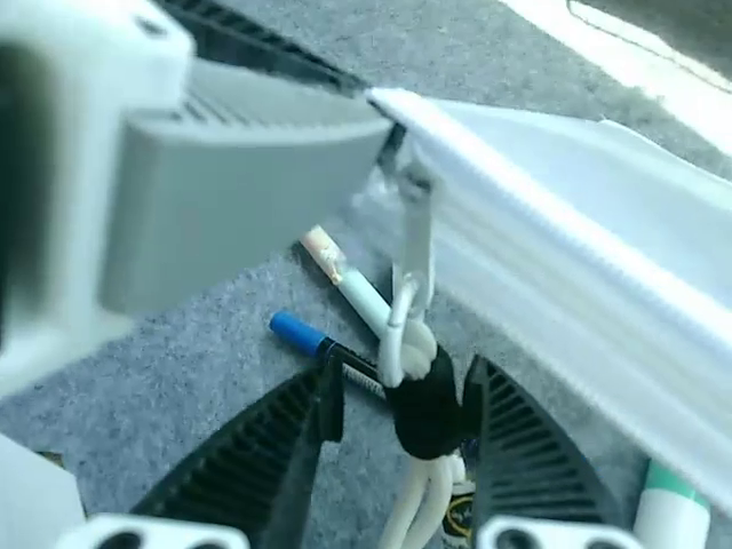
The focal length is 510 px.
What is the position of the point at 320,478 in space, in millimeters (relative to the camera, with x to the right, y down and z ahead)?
(-22, 75, 190)

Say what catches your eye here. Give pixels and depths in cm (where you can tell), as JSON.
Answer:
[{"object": "blue-capped pen", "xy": [301, 334], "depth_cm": 21.5}, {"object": "white pen", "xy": [364, 301], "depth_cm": 22.3}, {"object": "white cord", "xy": [410, 286]}]

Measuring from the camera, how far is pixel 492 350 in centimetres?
21.9

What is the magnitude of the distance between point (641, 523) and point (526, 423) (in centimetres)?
9.7

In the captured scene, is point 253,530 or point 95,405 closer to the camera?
point 253,530

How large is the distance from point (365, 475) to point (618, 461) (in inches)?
3.67

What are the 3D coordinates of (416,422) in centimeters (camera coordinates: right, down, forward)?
(0.9, 3.6, 12.7)

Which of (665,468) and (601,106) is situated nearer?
(665,468)

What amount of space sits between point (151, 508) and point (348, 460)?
0.12 metres

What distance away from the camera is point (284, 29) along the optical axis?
367 mm

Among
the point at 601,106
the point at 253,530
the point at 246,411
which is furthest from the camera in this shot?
the point at 601,106

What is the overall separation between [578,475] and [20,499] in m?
0.13

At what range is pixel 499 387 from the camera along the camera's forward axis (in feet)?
0.38

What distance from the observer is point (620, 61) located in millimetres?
335

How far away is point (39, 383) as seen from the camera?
0.700 feet

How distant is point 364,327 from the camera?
22.7cm

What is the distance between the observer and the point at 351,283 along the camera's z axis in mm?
228

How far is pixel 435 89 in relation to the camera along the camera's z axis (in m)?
0.32
